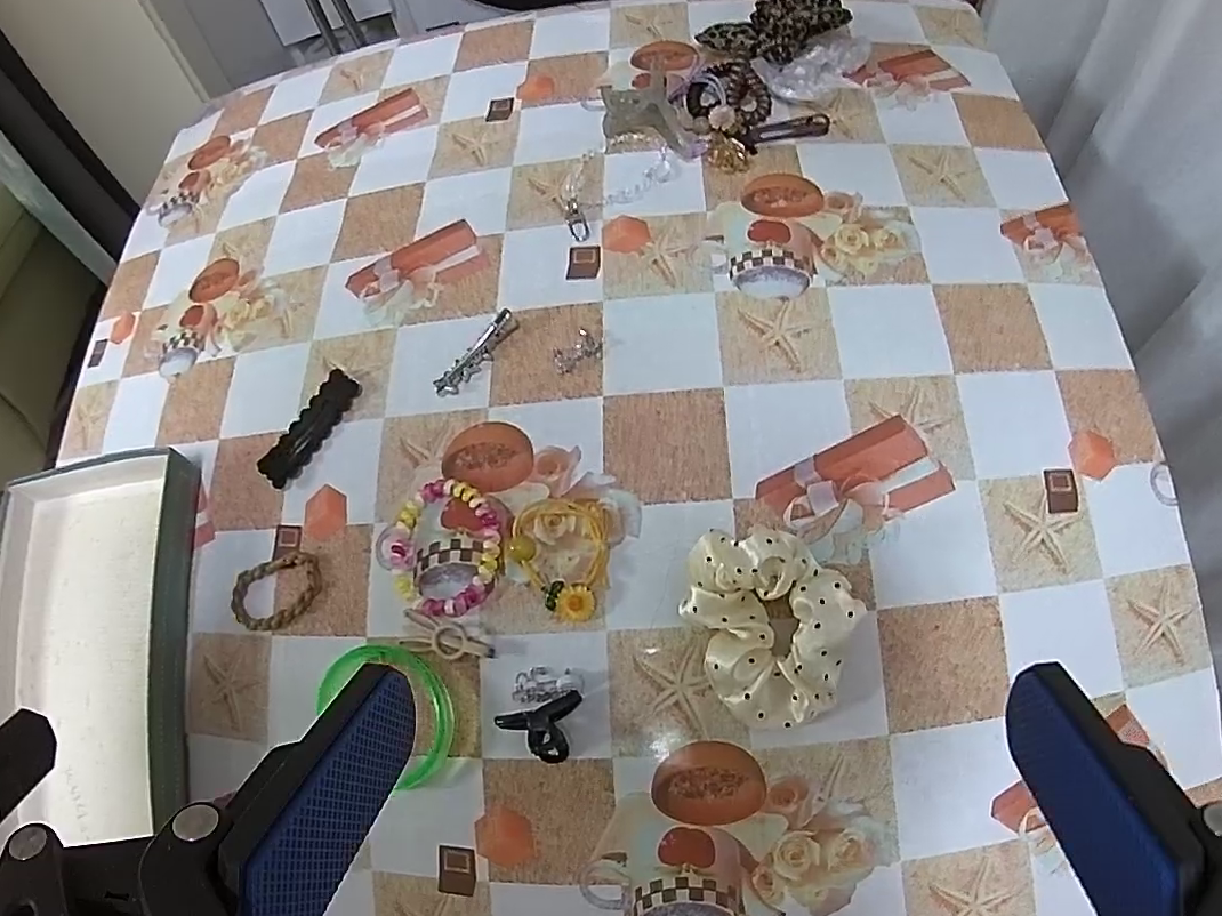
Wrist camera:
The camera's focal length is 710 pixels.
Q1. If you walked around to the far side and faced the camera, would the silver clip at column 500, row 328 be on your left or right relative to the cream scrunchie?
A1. right

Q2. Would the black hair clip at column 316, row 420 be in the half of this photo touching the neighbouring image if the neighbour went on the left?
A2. yes

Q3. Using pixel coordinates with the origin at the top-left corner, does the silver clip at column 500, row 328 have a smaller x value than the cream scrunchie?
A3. yes

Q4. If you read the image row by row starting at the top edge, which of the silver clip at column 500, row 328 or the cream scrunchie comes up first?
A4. the silver clip

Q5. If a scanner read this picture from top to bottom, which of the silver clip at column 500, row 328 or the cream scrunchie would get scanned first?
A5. the silver clip

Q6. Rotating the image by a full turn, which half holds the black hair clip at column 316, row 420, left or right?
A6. left

